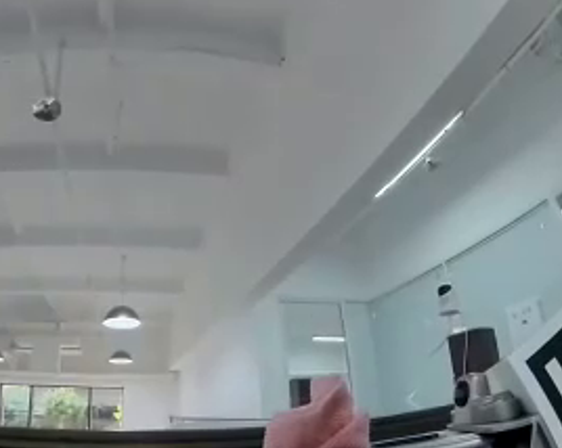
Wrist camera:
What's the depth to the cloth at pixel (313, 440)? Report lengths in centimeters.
I'd estimate 16.2 centimeters.
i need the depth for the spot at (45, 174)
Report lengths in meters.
I'd estimate 3.114 meters.
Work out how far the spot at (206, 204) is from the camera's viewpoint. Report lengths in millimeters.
4460 millimeters from the camera.
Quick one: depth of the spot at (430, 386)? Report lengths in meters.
Looks like 3.574 meters.
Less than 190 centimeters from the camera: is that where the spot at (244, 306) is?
No
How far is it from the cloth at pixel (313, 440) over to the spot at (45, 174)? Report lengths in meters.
I'd say 4.060 meters.
